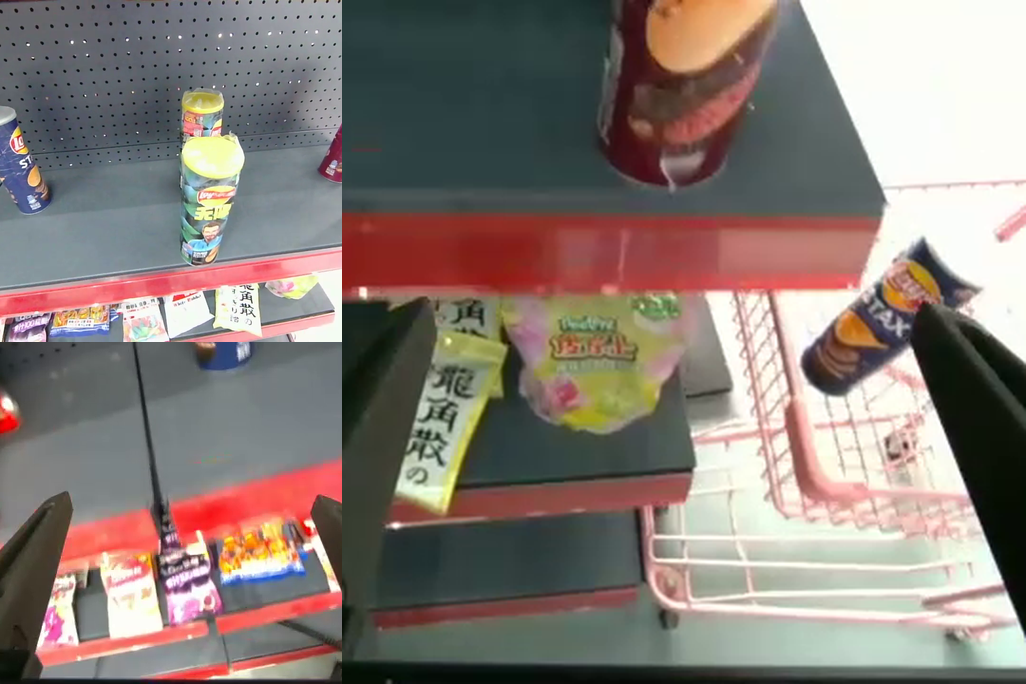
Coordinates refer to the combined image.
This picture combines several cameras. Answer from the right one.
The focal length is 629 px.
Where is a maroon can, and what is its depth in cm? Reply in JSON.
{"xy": [681, 86], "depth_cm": 24.6}
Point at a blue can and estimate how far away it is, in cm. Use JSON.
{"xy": [891, 312], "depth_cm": 53.7}
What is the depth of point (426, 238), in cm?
27.5
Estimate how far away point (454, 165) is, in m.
0.28
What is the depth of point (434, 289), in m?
0.29
